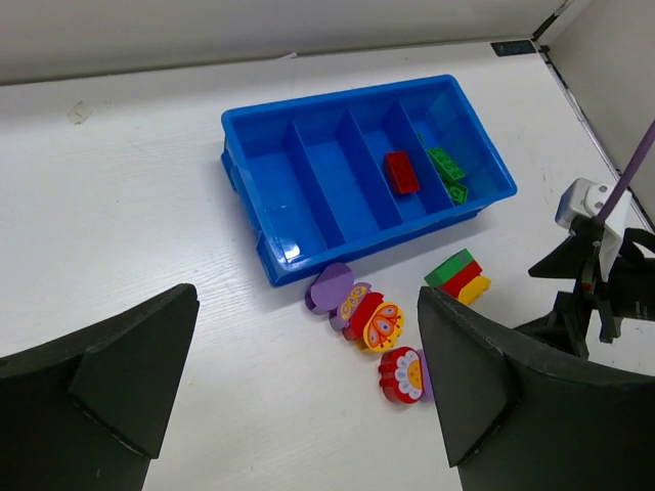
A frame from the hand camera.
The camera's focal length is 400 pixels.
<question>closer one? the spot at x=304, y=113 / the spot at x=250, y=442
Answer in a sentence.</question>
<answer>Depth-wise, of the spot at x=304, y=113 and the spot at x=250, y=442, the nearer is the spot at x=250, y=442.</answer>
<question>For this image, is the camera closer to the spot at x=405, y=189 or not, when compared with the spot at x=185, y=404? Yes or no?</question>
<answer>No.</answer>
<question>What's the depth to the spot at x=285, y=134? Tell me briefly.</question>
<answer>The scene depth at the spot at x=285, y=134 is 21 in.</answer>
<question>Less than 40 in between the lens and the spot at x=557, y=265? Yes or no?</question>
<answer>Yes.</answer>
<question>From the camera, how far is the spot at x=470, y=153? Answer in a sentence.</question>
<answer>The spot at x=470, y=153 lies at roughly 23 in from the camera.</answer>
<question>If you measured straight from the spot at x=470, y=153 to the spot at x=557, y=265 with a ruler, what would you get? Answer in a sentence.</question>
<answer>From the spot at x=470, y=153 to the spot at x=557, y=265 it is 8 in.</answer>
